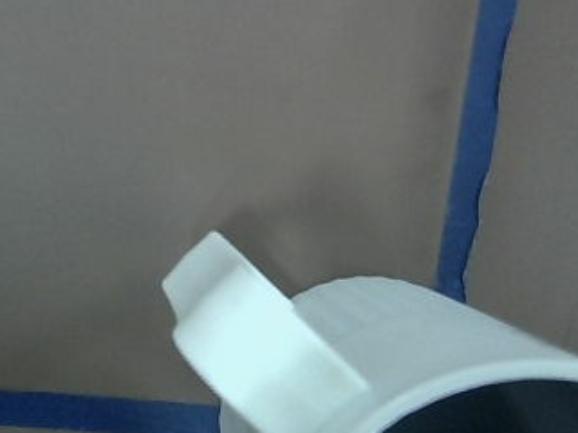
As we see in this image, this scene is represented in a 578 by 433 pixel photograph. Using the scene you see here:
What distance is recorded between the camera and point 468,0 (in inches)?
8.77

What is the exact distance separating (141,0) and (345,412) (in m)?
0.121

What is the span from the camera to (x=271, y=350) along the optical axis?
0.448 ft

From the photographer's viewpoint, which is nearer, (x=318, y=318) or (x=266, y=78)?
(x=318, y=318)

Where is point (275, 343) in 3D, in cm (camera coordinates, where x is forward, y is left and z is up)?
(13.7, 0.2, -2.1)

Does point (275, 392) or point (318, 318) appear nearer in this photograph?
point (275, 392)

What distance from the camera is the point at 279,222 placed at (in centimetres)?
21.9

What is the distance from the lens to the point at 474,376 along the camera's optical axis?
0.439 feet

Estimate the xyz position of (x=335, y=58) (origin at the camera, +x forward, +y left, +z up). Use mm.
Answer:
(218, -11, 40)

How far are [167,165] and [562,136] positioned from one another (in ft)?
0.344

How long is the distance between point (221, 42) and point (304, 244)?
2.21 inches

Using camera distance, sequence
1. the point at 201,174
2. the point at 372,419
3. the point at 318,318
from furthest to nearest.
the point at 201,174
the point at 318,318
the point at 372,419

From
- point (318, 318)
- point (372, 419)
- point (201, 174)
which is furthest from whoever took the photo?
point (201, 174)

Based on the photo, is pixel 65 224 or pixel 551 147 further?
pixel 551 147

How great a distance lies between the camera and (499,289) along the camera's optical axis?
233 mm

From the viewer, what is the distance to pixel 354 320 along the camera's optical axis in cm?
18.4

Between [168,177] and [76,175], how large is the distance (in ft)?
0.076

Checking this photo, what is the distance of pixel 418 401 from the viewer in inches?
5.18

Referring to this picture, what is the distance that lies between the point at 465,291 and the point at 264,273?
0.180 feet

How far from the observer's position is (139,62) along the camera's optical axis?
0.683ft

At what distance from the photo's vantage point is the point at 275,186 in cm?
21.8

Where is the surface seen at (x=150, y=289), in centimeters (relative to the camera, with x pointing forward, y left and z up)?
(21.4, 3.6, -1.9)

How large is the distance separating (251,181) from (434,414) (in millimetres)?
79
